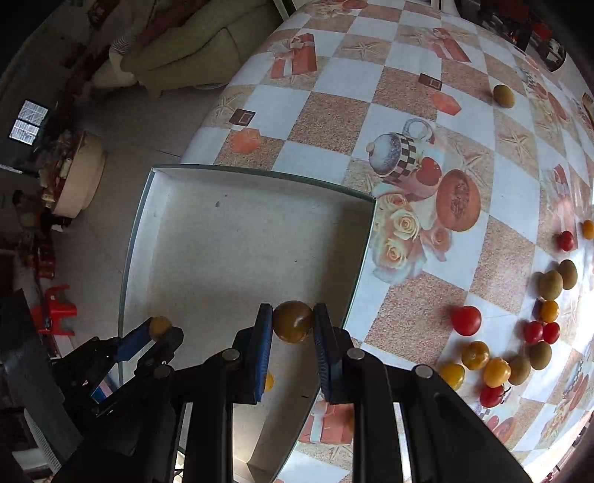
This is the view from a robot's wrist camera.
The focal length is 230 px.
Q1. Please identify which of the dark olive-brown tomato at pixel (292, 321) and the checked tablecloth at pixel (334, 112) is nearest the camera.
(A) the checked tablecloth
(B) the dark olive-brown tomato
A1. B

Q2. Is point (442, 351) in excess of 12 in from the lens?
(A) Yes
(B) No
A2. B

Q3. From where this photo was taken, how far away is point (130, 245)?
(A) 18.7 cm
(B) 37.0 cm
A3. A

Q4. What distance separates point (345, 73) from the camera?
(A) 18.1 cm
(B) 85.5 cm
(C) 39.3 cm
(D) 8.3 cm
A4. A

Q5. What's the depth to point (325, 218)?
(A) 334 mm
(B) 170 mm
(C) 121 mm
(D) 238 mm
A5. B

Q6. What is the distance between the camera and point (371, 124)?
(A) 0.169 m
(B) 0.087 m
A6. A

